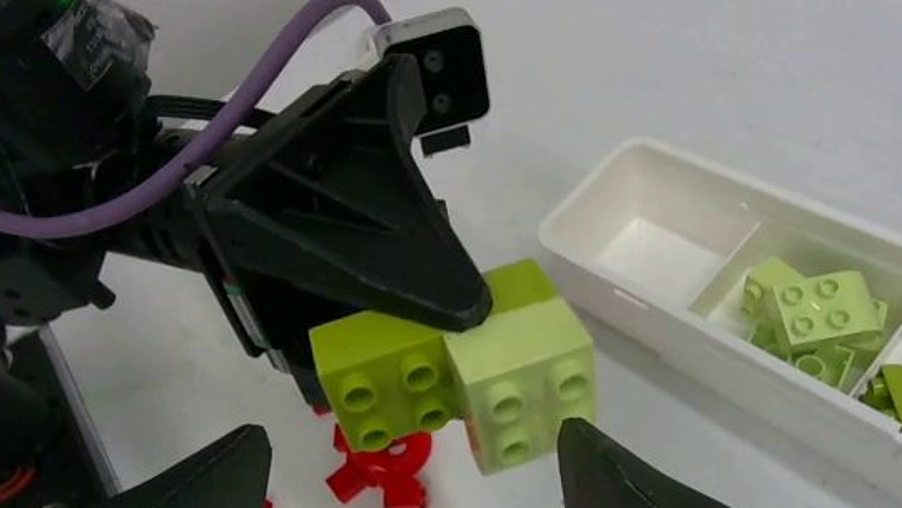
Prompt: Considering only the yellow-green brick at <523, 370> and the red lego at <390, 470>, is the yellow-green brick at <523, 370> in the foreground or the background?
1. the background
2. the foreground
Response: 2. the foreground

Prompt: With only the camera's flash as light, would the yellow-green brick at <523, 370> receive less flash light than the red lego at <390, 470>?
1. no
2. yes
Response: 1. no

